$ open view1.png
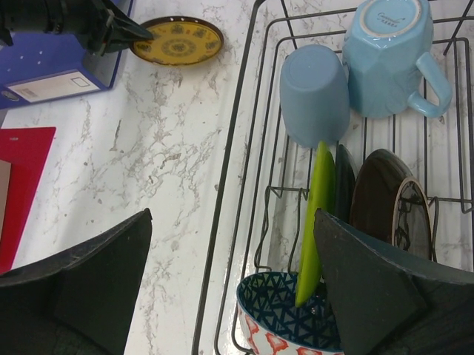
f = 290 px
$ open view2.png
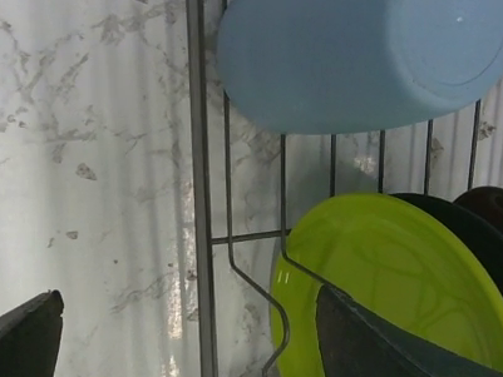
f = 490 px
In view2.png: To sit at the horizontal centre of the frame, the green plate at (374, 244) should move left.
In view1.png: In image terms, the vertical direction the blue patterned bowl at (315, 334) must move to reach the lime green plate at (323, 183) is up.
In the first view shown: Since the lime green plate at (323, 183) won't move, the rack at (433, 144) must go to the left in the image to meet it.
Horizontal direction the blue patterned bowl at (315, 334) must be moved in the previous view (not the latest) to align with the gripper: left.
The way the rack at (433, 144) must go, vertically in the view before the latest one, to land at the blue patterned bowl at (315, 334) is down.
